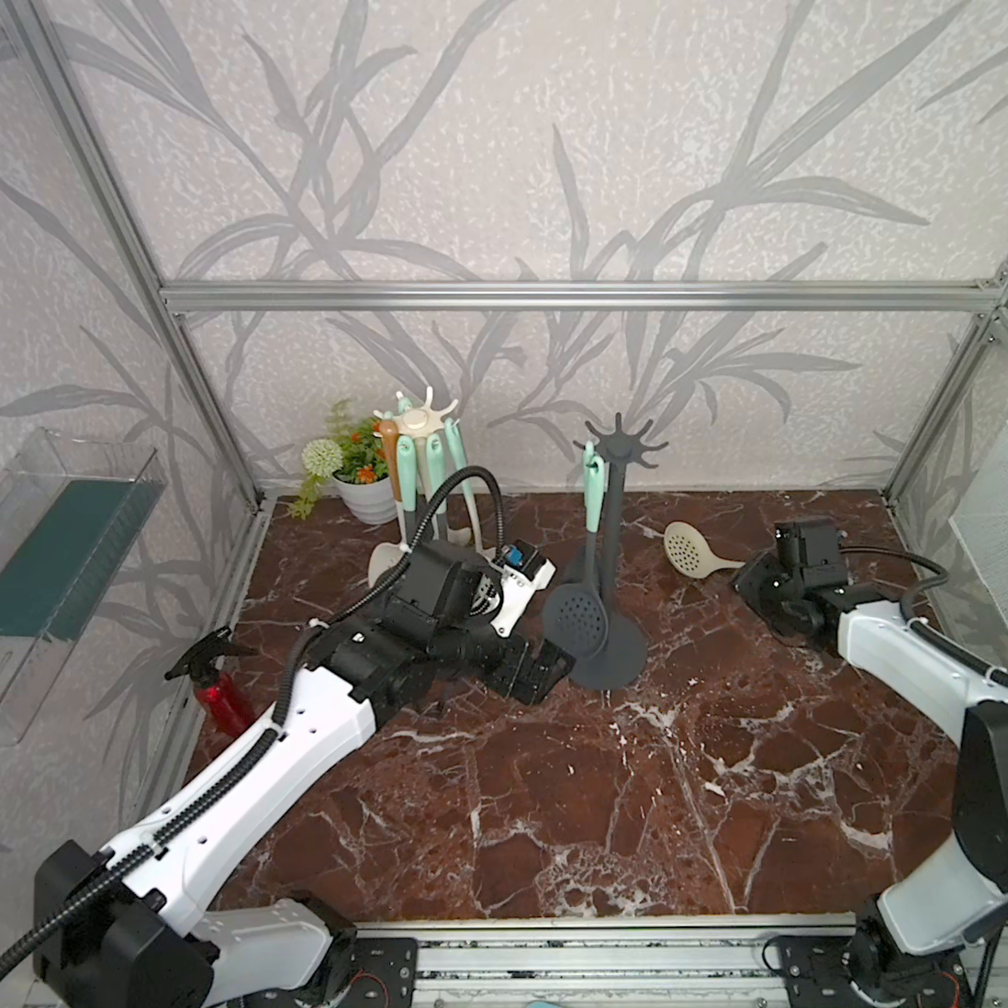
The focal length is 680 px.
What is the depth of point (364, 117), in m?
0.807
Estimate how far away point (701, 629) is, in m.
1.050
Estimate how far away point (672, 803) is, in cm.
87.5
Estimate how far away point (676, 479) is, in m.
1.259
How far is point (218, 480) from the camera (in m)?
1.176
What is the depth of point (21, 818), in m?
0.734
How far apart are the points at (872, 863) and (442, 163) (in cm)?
101.7
